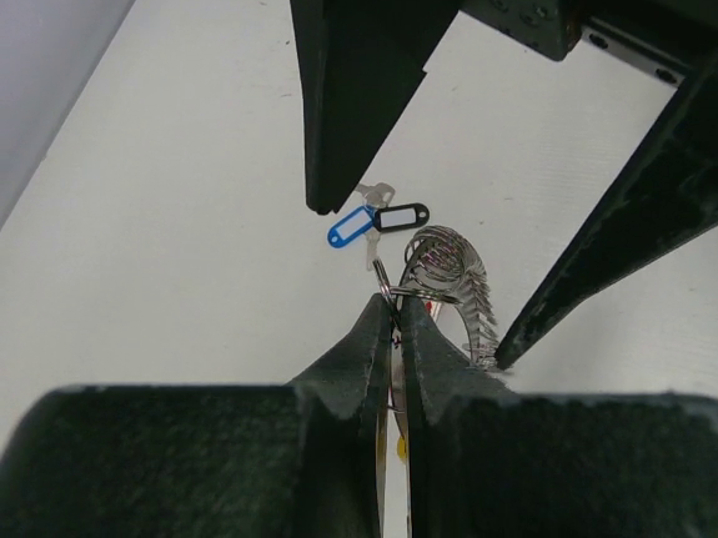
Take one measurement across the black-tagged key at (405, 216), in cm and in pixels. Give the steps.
True size ≈ 4.6 cm
Edge pixels: (374, 222), (428, 213)
Apparent size = sqrt((428 - 374)^2 + (222 - 213)^2) = 55 px
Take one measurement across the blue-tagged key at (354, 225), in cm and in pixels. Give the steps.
True size ≈ 4.5 cm
Edge pixels: (330, 243), (372, 212)
Apparent size = sqrt((372 - 330)^2 + (243 - 212)^2) = 52 px
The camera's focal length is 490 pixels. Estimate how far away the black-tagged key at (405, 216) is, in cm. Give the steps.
Distance = focal length * true size / apparent size = 490 * 4.6 / 55 = 41.0 cm
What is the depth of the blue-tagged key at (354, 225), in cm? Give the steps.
Distance = focal length * true size / apparent size = 490 * 4.5 / 52 = 42.4 cm
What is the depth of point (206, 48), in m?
0.565
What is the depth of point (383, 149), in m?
0.450
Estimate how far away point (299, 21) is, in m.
0.120
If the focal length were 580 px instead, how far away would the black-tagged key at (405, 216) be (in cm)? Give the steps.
Distance = focal length * true size / apparent size = 580 * 4.6 / 55 = 48.5 cm
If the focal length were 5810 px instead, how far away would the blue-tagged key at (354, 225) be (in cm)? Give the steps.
Distance = focal length * true size / apparent size = 5810 * 4.5 / 52 = 502.8 cm
